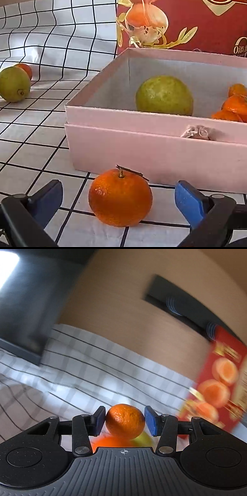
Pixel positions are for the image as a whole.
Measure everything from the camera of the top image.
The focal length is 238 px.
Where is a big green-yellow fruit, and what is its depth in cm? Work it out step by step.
Pixel: (164, 95)
Edge pixels: (137, 92), (192, 97)
Size in the image = √((192 - 137)² + (97 - 92)²) = 55 px
Physical size ≈ 6.0 cm
Distance from the camera = focal length · physical size / size in the image = 238 · 6.0 / 55 = 26.0 cm
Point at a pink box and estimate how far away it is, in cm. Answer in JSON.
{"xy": [185, 155], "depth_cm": 17.4}
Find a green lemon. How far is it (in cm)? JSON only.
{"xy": [14, 84], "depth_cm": 33.9}
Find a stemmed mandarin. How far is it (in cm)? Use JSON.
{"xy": [120, 197], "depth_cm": 13.6}
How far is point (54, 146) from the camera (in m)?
0.257
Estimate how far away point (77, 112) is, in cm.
18.6
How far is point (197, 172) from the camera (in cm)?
18.0
